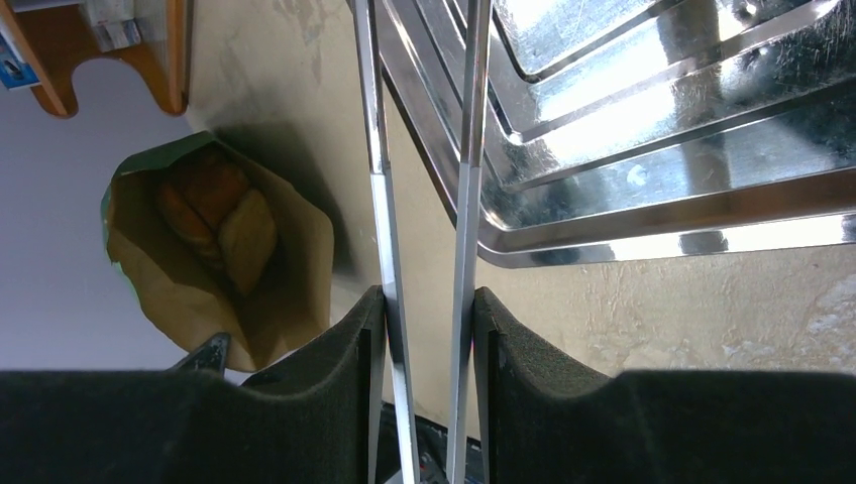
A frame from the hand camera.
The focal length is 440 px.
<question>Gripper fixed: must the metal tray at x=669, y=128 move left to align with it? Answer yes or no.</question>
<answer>yes</answer>
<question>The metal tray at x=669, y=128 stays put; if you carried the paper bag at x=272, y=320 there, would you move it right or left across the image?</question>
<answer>right</answer>
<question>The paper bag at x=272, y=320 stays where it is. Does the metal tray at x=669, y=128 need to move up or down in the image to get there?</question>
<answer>down</answer>
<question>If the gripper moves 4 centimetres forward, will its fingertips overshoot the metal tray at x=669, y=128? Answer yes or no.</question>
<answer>no</answer>
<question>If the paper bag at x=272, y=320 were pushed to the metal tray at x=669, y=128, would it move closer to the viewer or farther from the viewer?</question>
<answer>closer</answer>
